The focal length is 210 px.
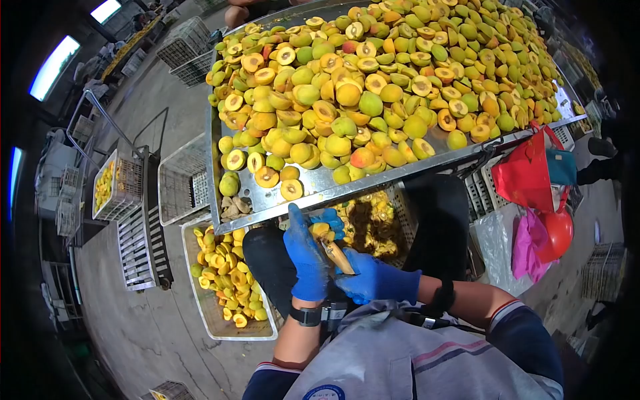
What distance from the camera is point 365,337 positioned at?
263mm

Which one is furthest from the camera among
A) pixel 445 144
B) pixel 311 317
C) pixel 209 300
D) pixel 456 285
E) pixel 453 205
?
pixel 209 300

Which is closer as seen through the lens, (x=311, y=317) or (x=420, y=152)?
(x=311, y=317)

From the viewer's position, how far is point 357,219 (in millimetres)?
844

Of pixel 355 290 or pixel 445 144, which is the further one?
pixel 445 144

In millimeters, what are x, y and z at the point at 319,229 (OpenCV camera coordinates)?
(-10, 44, 332)

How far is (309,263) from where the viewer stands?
0.30 meters

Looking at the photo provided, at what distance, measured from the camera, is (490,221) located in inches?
22.67

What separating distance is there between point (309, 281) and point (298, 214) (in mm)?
108

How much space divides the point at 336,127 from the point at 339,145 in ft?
0.14

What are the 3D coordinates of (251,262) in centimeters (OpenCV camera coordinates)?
(-17.3, 14.0, 44.4)

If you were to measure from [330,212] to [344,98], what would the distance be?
11.13 inches

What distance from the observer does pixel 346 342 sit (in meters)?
0.26

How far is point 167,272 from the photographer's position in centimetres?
107.9

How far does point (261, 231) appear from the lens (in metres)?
0.47

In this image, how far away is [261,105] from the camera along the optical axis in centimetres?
48.4

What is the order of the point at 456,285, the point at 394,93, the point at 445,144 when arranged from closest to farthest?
the point at 456,285
the point at 394,93
the point at 445,144

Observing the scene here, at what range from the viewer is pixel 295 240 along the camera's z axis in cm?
30.1

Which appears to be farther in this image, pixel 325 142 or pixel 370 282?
pixel 325 142

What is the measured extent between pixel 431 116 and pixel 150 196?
1996 millimetres

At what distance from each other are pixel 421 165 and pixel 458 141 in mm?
178

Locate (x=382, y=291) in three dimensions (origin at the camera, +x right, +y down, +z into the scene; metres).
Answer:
(0.086, 0.134, 0.280)

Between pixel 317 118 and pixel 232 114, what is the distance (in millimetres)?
293
